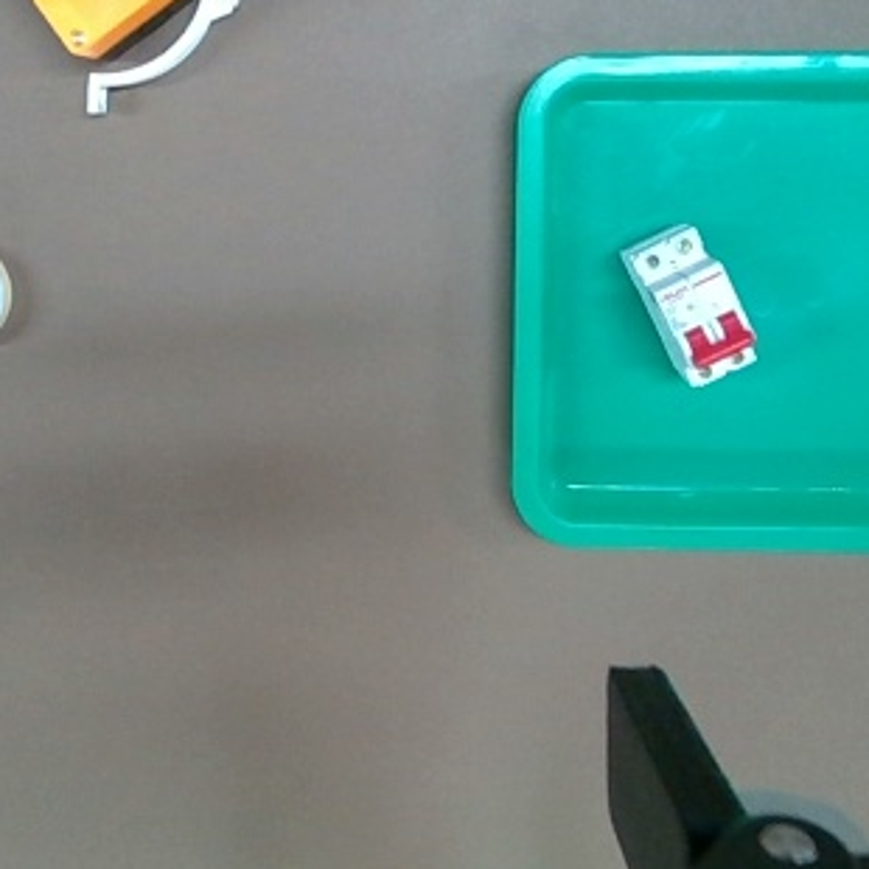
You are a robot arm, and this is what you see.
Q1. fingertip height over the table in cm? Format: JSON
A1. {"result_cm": 44.6}

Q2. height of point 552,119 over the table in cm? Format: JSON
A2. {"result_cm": 1.6}

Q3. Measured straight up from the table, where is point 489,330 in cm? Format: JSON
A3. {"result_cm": 0.0}

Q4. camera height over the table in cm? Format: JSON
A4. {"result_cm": 59.8}

